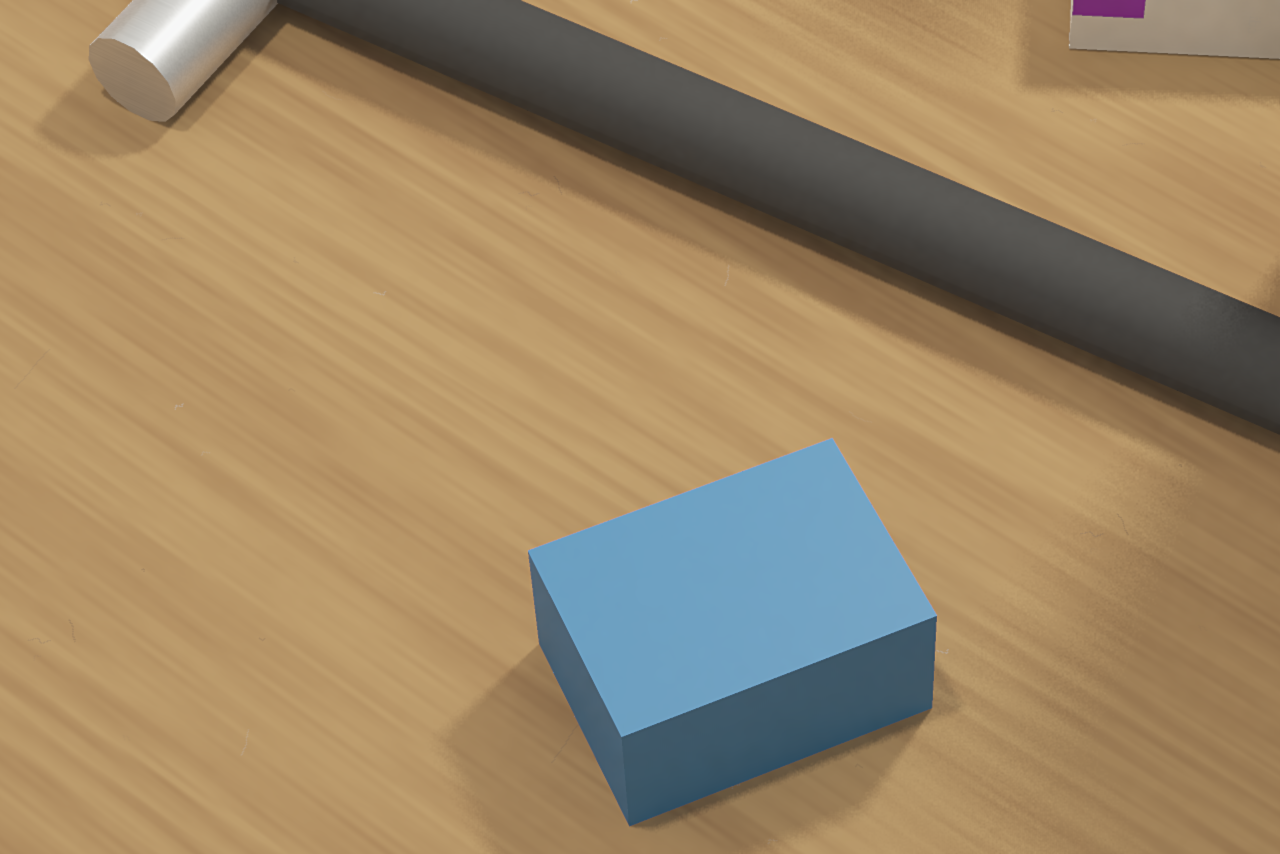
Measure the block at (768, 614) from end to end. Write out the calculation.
Physical size ≈ 7.9 cm
Endpoints: (564, 694), (904, 561)
Apparent size = √((904 − 564)² + (694 − 561)²) = 365 px
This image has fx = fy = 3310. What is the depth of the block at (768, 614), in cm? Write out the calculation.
Depth = focal length × physical size ÷ apparent size = 3310 × 7.9 ÷ 365 = 71.6 cm
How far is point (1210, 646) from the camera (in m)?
0.722
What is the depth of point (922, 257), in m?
0.771
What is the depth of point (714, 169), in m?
0.791
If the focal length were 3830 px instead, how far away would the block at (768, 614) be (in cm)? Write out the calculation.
Depth = focal length × physical size ÷ apparent size = 3830 × 7.9 ÷ 365 = 82.9 cm
